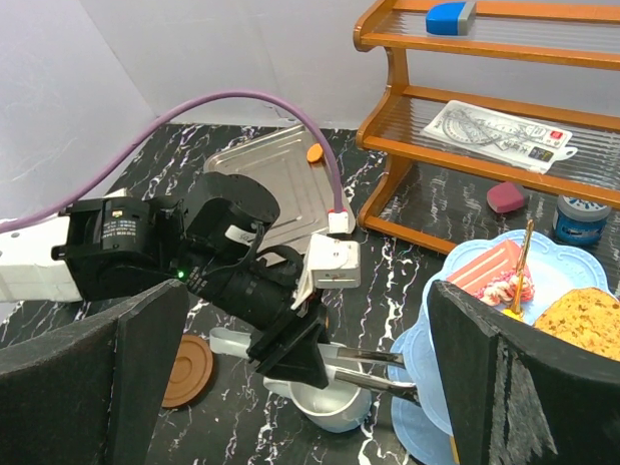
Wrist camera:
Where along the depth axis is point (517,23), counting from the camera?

48.4 centimetres.

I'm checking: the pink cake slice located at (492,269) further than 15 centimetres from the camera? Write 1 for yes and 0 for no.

1

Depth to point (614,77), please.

61.1 centimetres.

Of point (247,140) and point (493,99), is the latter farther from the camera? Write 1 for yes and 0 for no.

0

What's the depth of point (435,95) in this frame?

64.7 centimetres.

